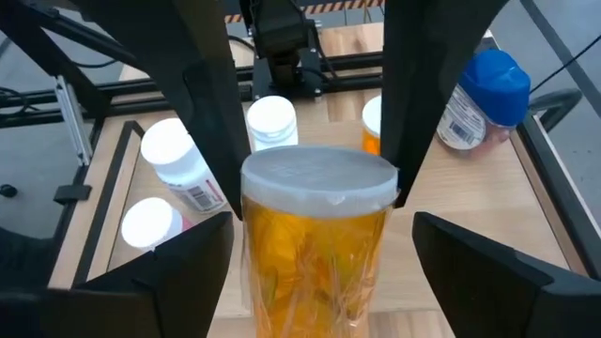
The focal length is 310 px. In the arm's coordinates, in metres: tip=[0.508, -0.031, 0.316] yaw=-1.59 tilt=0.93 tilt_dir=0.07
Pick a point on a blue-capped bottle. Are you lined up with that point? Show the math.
Blue-capped bottle: at (484, 94)
Spot straight below the gripper: (327, 223)
Error right in the image ~ 0.127 m
Error up in the image ~ 0.136 m
Image right, in the arm's axes = (cos(yaw), sin(yaw)) = (cos(-1.59), sin(-1.59)) = (-0.019, -1.000)
Image up, in the arm's axes = (-sin(yaw), cos(yaw)) = (1.000, -0.019)
Move = error right * image right + error up * image up = 0.127 * (-0.019, -1.000) + 0.136 * (1.000, -0.019) = (0.134, -0.130) m
Target = tip + move = (0.508, -0.031) + (0.134, -0.130) = (0.642, -0.161) m
Length of the move = sqrt(0.134**2 + (-0.130)**2) = 0.187 m
Lined up (within 0.02 m)? 0.187 >= 0.02, so no
